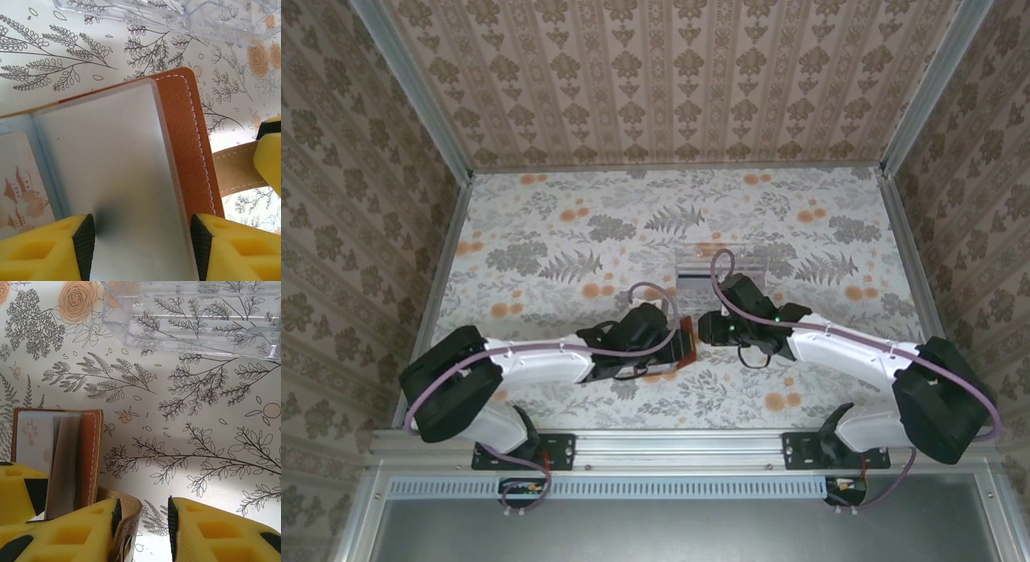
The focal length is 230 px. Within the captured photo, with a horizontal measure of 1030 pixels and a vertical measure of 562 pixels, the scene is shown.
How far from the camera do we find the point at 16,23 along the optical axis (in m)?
0.11

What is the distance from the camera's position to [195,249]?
89 millimetres

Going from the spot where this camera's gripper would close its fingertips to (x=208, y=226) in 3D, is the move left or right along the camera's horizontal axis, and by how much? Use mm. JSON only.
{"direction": "right", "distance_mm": 22}

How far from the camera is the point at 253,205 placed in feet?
0.72

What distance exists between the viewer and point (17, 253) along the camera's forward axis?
0.210ft

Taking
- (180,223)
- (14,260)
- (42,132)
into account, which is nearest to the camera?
(14,260)

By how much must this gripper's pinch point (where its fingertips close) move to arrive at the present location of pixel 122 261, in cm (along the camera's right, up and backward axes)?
(-0.8, -1.7, -0.2)

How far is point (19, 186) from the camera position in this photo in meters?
0.09

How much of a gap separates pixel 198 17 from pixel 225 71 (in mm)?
51

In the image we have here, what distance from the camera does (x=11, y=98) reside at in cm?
10.6

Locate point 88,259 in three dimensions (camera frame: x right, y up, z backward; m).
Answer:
(-0.020, -0.045, -0.085)

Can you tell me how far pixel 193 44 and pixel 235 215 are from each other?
0.15 metres

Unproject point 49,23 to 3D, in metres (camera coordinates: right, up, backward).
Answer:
(-0.047, 0.061, -0.117)

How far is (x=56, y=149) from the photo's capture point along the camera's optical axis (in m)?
0.10

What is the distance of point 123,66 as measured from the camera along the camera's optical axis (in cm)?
14.2

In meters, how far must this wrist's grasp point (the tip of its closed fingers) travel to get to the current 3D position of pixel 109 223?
0.01

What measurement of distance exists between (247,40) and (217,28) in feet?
0.16

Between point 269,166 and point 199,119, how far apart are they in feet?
0.11

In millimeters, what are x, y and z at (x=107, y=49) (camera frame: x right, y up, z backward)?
(-20, 54, -136)

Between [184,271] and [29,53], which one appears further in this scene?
[29,53]

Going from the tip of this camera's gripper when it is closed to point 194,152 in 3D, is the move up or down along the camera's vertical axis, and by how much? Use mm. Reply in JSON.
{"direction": "up", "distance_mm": 30}

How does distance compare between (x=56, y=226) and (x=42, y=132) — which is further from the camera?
(x=42, y=132)

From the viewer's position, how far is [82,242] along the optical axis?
0.08m

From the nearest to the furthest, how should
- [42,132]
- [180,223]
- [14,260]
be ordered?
1. [14,260]
2. [180,223]
3. [42,132]

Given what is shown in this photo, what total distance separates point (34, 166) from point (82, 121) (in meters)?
0.03

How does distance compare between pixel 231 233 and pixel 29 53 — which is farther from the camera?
pixel 29 53

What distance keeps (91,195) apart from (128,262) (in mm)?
32
